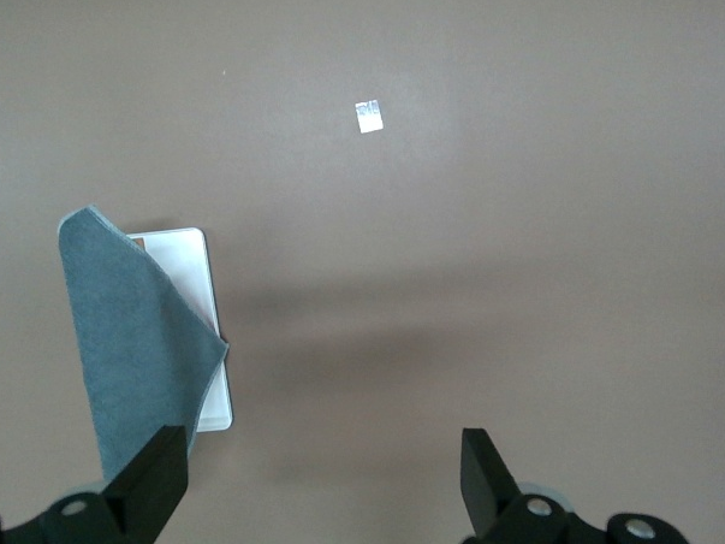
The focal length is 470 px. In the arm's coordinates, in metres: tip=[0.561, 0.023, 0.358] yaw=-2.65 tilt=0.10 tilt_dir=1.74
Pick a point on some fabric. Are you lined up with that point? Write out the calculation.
Fabric: at (150, 356)
Spot straight below the gripper: (356, 257)
Offset right in the image ≈ -0.179 m
Offset up in the image ≈ -0.064 m
Image right, in the arm's axes = (cos(yaw), sin(yaw)) = (cos(-2.65), sin(-2.65)) = (-0.882, -0.472)
Image up, in the arm's axes = (-sin(yaw), cos(yaw)) = (0.472, -0.882)
Move = offset right · image right + offset up · image up = -0.179 · (-0.882, -0.472) + (-0.064) · (0.472, -0.882) = (0.128, 0.141) m
Goal = tip + move = (0.561, 0.023) + (0.128, 0.141) = (0.689, 0.164) m
Length of the move = √(0.128² + 0.141²) = 0.190 m
Lined up (within 0.02 m)? 0.190 ≥ 0.02, so no
